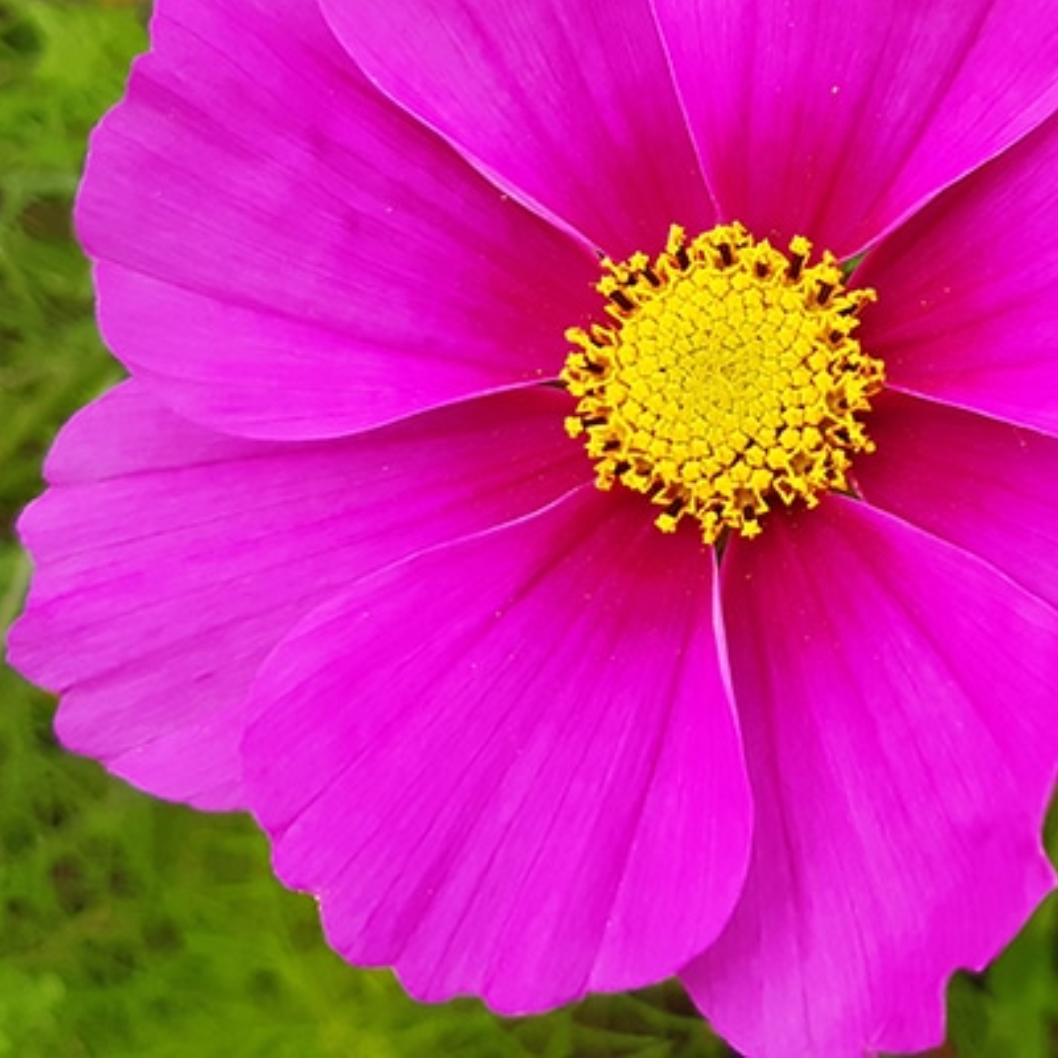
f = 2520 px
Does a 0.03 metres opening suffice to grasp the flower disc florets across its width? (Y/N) Y.
